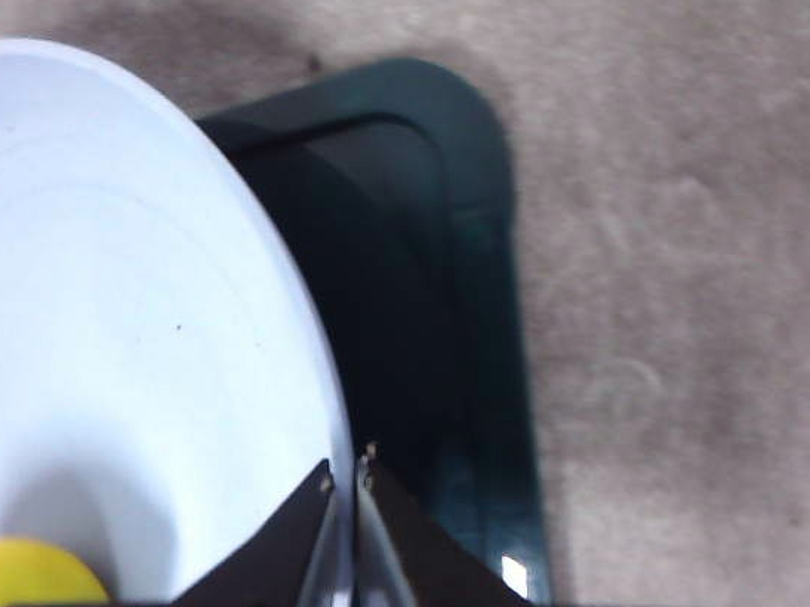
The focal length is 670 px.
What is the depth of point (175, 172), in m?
0.150
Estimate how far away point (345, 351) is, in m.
0.157
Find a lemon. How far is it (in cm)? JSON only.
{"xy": [5, 572], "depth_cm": 16.1}
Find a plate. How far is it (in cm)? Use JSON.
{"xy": [101, 375], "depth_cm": 17.6}
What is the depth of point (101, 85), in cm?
14.5
